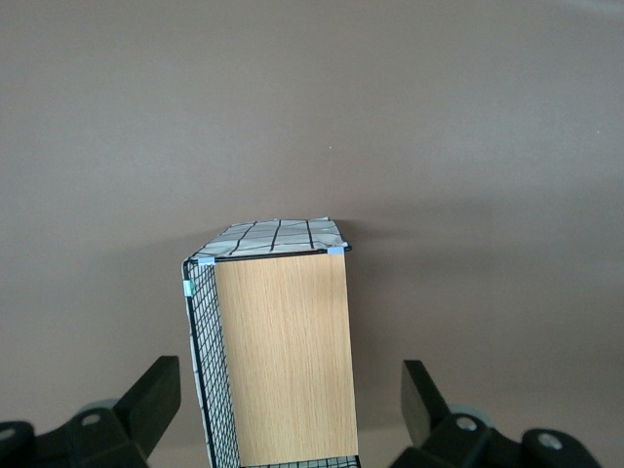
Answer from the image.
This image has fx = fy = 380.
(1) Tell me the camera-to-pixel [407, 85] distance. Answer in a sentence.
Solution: It's 52.6 centimetres away.
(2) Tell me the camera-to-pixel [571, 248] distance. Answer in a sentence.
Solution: It's 56.8 centimetres away.
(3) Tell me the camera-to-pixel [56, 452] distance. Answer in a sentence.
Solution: It's 9.6 centimetres away.
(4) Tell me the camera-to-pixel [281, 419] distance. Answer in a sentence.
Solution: It's 41.2 centimetres away.
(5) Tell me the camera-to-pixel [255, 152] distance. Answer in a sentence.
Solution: It's 53.6 centimetres away.
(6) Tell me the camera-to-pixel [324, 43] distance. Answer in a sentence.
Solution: It's 51.5 centimetres away.
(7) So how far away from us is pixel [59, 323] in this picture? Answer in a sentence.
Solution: The depth is 56.3 centimetres.
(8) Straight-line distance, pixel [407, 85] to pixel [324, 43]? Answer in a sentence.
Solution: The distance is about 12.8 centimetres.
